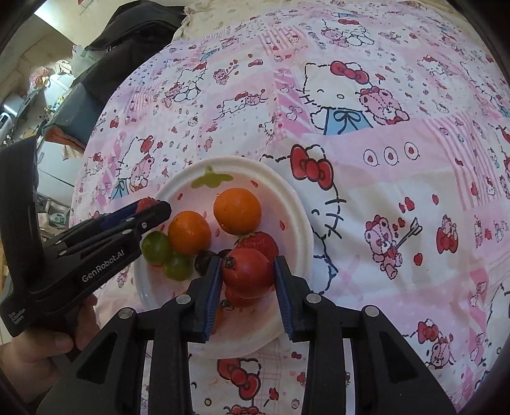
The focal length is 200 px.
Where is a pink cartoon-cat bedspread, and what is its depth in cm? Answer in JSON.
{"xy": [374, 107], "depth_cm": 15.0}
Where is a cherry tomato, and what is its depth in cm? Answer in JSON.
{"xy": [247, 271], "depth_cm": 10.1}
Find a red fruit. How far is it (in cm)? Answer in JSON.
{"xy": [261, 241], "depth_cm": 15.7}
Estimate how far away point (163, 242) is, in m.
0.17
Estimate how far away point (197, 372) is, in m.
0.15
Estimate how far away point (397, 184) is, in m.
0.13
